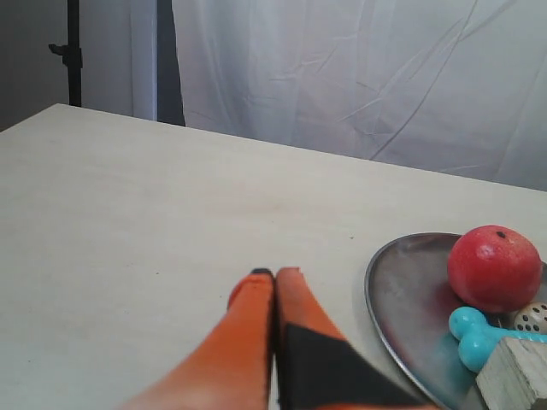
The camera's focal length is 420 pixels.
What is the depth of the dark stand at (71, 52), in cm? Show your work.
Physical size ~ 5.3 cm
Edges: (55, 54), (81, 52)
Size in the image = sqrt((81 - 55)**2 + (54 - 52)**2) = 26 px
Distance = focal length * physical size / size in the image = 420 * 5.3 / 26 = 85.6 cm
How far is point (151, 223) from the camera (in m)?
0.469
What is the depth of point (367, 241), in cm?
49.9
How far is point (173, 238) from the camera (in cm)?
45.1
